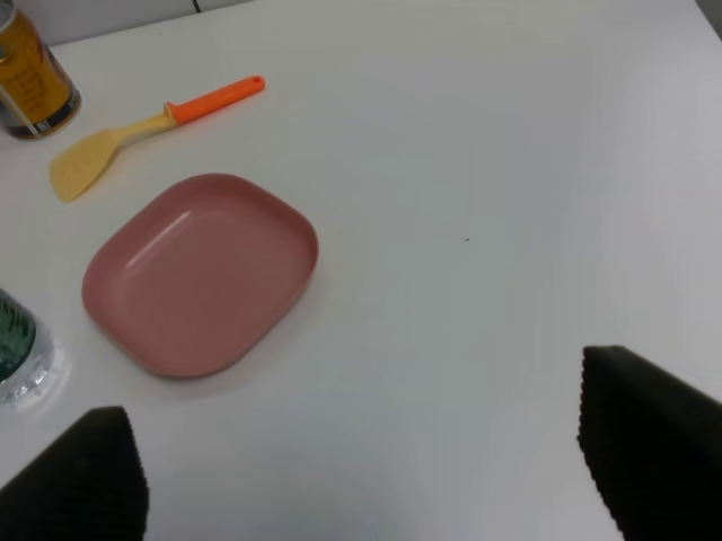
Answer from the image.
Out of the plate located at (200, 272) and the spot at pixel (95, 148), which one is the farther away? Of the plate located at (200, 272) and the spot at pixel (95, 148), the one sitting further away is the spot at pixel (95, 148).
